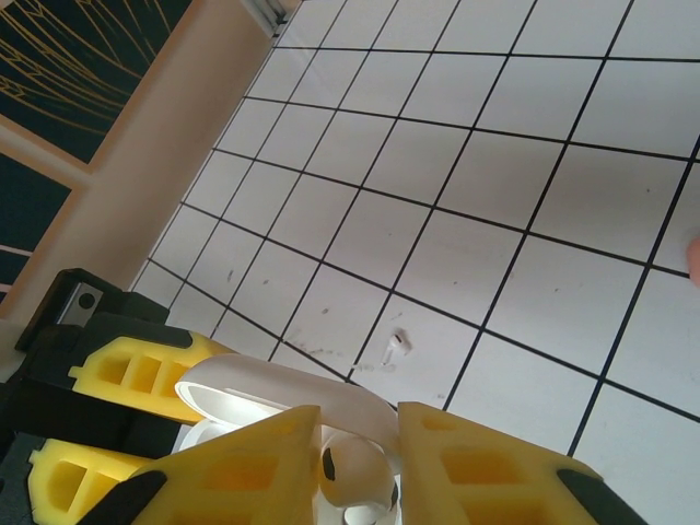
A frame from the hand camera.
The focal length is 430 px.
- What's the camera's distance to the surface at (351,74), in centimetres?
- 59.9 cm
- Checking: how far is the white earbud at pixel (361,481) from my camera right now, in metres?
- 0.090 m
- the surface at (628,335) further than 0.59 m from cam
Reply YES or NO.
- NO
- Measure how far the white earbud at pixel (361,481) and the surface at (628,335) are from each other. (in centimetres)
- 32.6 cm
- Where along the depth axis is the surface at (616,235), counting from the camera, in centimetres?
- 36.5 cm
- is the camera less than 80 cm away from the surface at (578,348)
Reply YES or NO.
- YES
